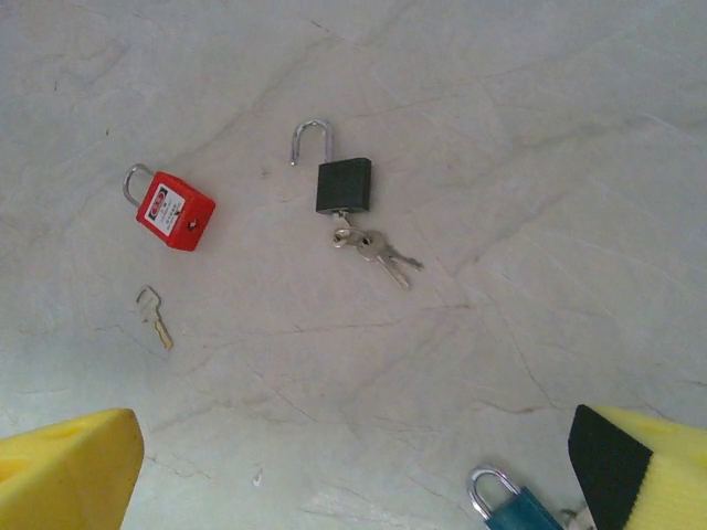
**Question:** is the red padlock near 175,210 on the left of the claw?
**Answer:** yes

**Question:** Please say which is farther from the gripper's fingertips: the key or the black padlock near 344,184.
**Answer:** key

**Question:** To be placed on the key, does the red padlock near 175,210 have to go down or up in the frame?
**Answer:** down

